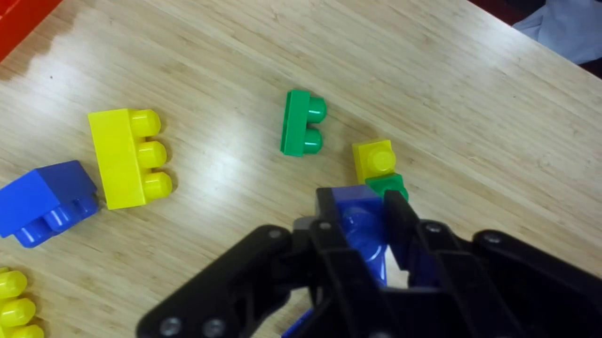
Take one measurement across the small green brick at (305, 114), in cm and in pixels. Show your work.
Real size ≈ 6.3 cm
Endpoints: (300, 156), (308, 91)
Size in pixels = √((308 - 300)² + (156 - 91)²) = 65 px
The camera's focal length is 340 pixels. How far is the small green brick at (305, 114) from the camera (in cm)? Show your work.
Distance = focal length × real size / size in pixels = 340 × 6.3 / 65 = 33.0 cm
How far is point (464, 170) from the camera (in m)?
0.378
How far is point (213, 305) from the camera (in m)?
0.086
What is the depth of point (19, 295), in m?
0.390
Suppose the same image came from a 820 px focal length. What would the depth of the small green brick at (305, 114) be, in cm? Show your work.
Distance = focal length × real size / size in pixels = 820 × 6.3 / 65 = 79.5 cm
